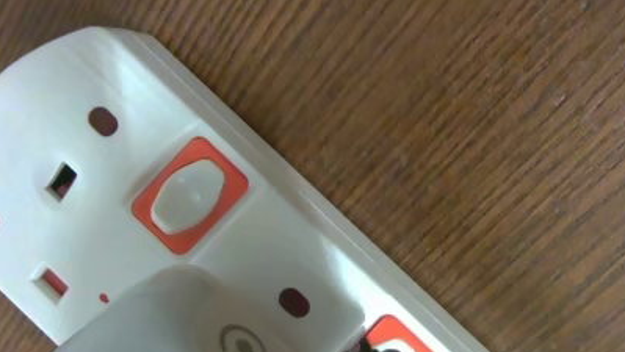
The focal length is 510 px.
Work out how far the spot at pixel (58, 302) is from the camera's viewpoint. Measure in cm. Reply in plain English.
The spot at pixel (58, 302) sits 12.5 cm from the camera.
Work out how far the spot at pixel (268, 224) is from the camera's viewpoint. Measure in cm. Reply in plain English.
The spot at pixel (268, 224) sits 10.9 cm from the camera.
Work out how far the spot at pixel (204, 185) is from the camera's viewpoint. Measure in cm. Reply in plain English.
The spot at pixel (204, 185) sits 11.0 cm from the camera.
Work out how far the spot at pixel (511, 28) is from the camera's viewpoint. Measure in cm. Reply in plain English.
The spot at pixel (511, 28) sits 10.7 cm from the camera.
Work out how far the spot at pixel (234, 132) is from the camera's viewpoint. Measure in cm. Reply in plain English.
The spot at pixel (234, 132) sits 11.9 cm from the camera.
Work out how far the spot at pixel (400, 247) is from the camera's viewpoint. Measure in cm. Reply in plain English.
The spot at pixel (400, 247) sits 12.3 cm from the camera.
